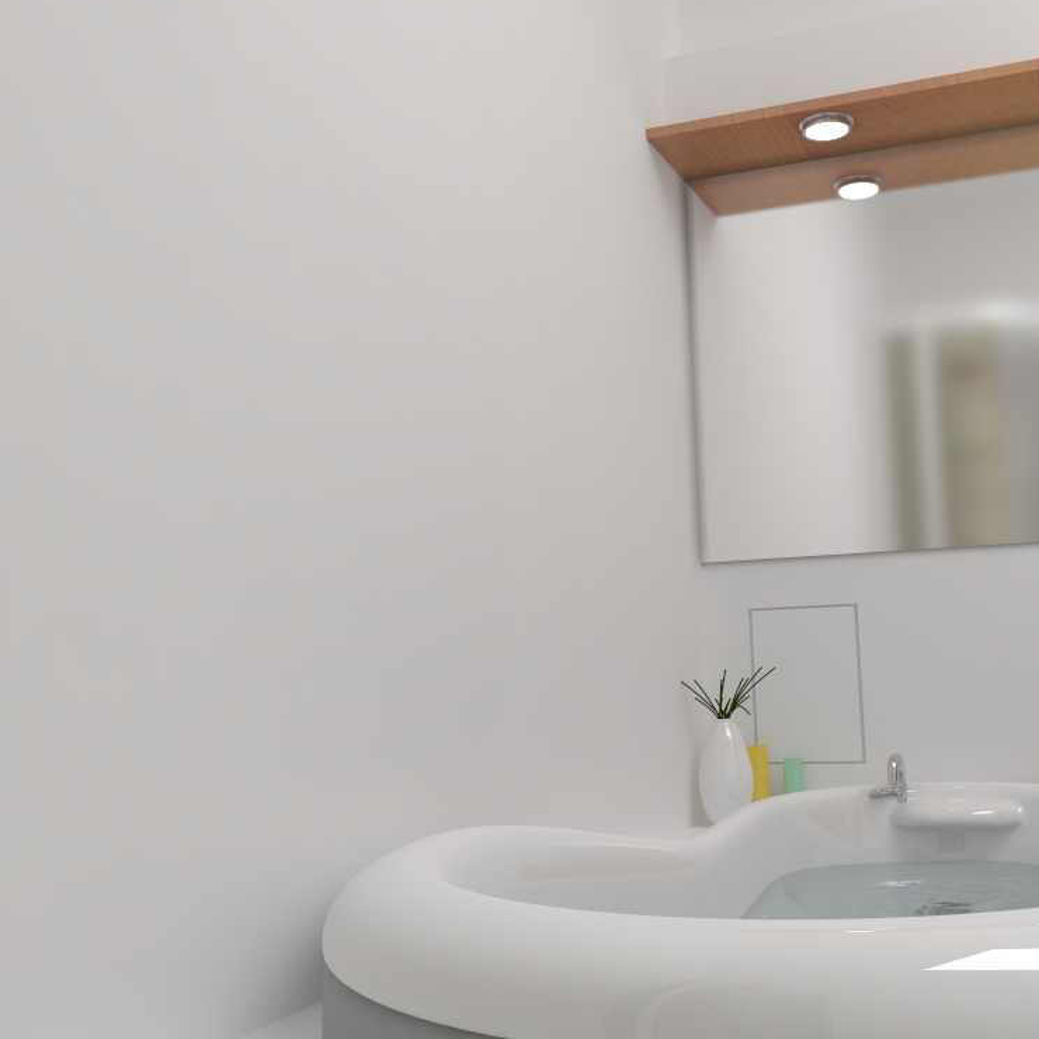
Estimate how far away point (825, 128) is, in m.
2.581
